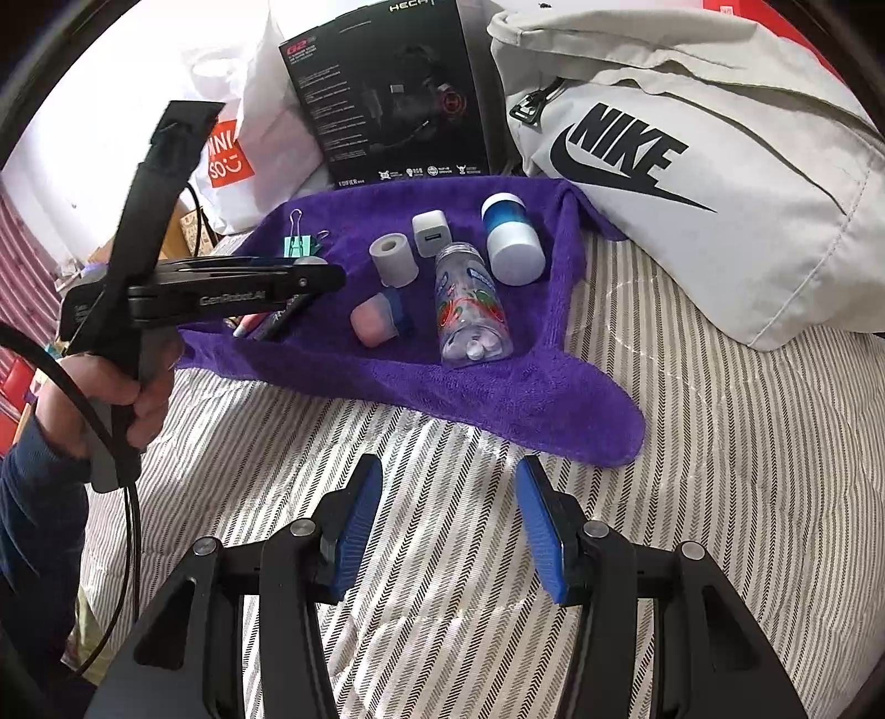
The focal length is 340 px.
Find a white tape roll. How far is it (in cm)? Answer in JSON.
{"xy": [391, 255], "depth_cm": 22.3}
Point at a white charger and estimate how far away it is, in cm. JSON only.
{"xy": [431, 230], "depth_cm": 23.9}
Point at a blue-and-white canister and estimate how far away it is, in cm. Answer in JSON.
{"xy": [518, 260], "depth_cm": 20.2}
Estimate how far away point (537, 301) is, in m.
0.210
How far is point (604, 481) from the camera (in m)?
0.145
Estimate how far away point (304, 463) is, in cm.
18.4
